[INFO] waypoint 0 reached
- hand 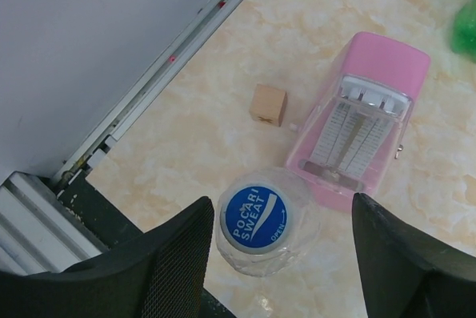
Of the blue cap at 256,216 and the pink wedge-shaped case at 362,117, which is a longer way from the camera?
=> The pink wedge-shaped case
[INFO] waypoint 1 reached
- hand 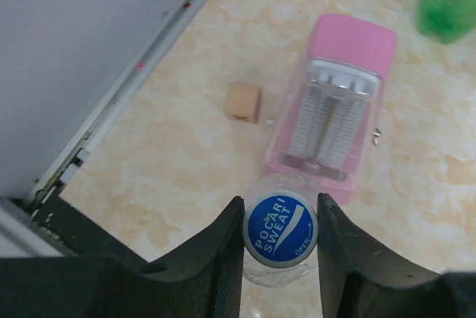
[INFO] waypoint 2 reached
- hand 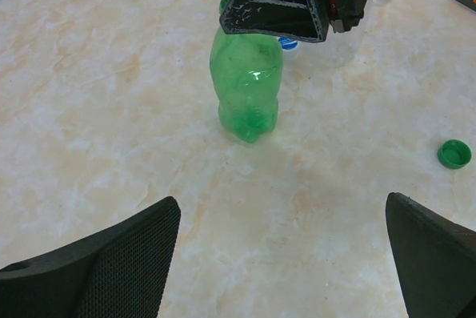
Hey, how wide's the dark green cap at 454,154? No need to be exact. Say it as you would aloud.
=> Thirty-one millimetres
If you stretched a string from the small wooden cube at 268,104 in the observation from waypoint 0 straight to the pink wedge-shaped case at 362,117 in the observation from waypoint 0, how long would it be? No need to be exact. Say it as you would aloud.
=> One hundred seventy-four millimetres
